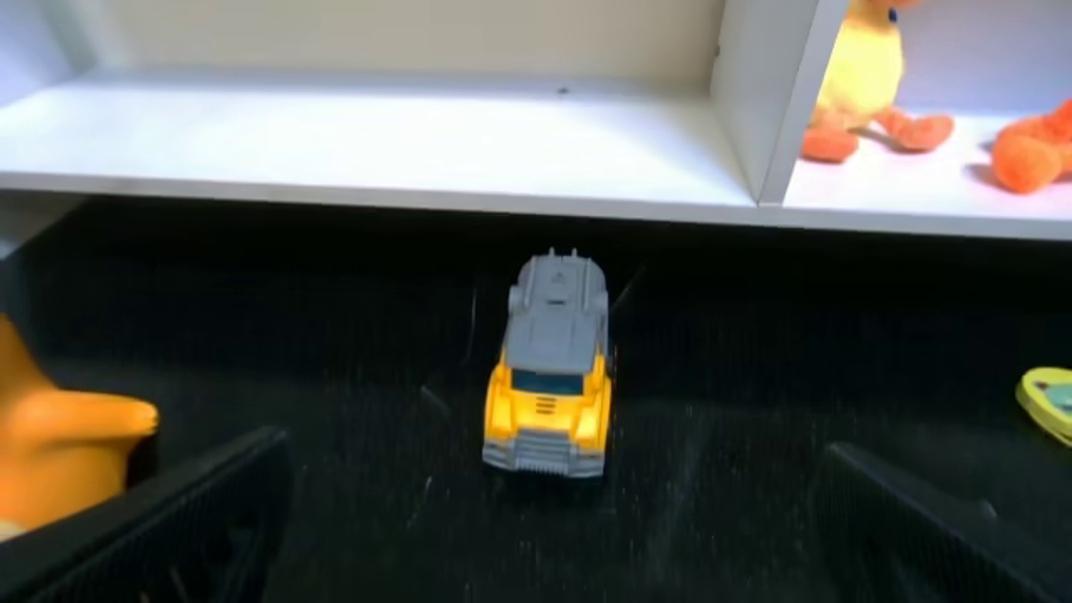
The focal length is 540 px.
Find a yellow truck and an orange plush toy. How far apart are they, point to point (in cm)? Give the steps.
Yellow truck: at (548, 387), depth ≈ 24.3 cm
Orange plush toy: at (1032, 148), depth ≈ 29.0 cm
Offset across the image ≈ 28.9 cm
Depth offset = 29.0 - 24.3 = 4.7 cm
Total distance = √(offset across the image² + depth offset²) = √(28.9² + 4.7²) = 29.3 cm
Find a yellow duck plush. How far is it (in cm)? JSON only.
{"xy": [865, 69], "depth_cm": 32.1}
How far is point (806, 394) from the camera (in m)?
0.31
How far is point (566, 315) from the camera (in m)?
0.26
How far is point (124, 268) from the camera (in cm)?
40.4
